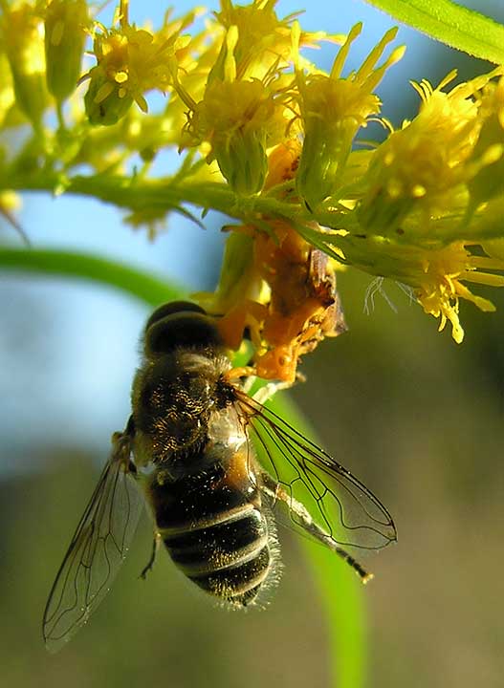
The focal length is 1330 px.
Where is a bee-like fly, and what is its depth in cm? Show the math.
Pixel: (207, 483)
Endpoints: (46, 606), (298, 434)
Apparent size = sqrt((298 - 46)^2 + (606 - 434)^2) = 305 px
True size: about 1.2 cm
Distance = focal length * true size / apparent size = 1330 * 1.2 / 305 = 5.2 cm
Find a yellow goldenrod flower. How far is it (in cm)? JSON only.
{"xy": [336, 114], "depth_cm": 4.2}
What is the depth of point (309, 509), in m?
0.050
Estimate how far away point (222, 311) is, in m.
0.052
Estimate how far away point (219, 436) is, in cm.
5.2
